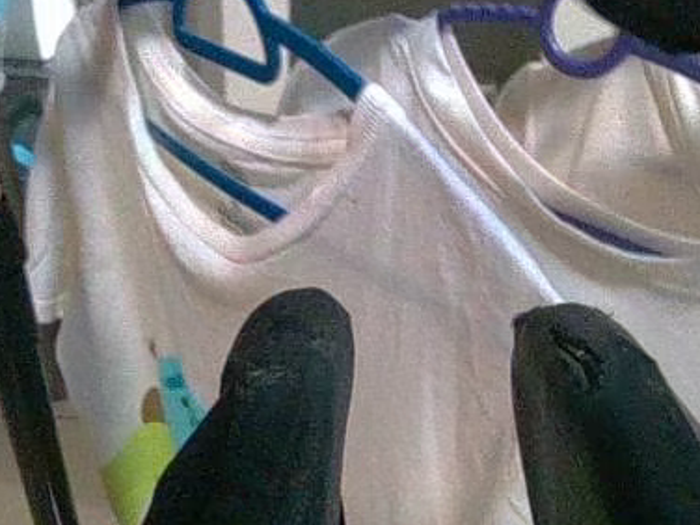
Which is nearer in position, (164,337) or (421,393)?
(421,393)

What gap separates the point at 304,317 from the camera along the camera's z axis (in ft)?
0.293

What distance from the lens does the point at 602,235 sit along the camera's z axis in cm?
29.2

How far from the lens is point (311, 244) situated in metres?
0.288

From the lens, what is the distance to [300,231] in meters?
0.289

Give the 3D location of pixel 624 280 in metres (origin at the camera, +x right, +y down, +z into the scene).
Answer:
(0.106, 0.007, 0.286)

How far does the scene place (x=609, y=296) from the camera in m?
0.291

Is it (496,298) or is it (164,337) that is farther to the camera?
(164,337)

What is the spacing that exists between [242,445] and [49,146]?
345 mm

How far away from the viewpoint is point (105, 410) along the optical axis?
0.442 m

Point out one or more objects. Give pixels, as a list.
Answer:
- blue hanger (222, 23)

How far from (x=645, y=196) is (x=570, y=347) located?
28.1cm

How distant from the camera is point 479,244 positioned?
0.813 feet

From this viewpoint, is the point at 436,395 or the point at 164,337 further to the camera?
the point at 164,337

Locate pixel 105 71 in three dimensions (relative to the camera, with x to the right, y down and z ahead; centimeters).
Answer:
(-11.0, -8.6, 34.1)

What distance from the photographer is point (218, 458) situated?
0.222 ft

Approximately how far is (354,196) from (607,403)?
0.202 m

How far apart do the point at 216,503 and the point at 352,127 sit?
0.684 feet
